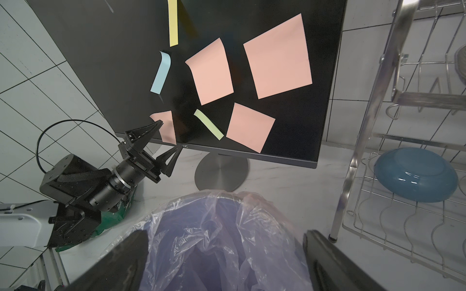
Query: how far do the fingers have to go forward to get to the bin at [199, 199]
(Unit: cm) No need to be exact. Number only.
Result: 9
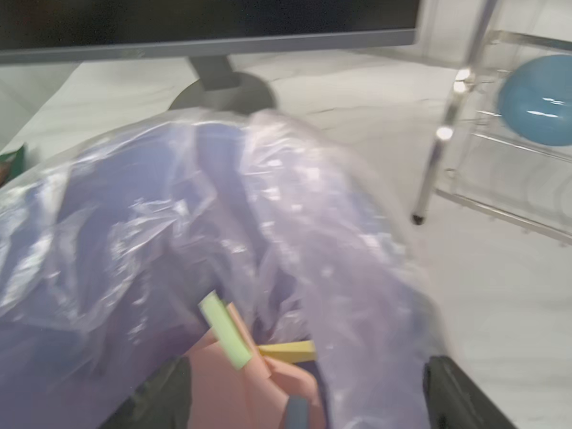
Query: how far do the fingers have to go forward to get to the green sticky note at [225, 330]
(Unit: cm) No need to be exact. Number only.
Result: 16
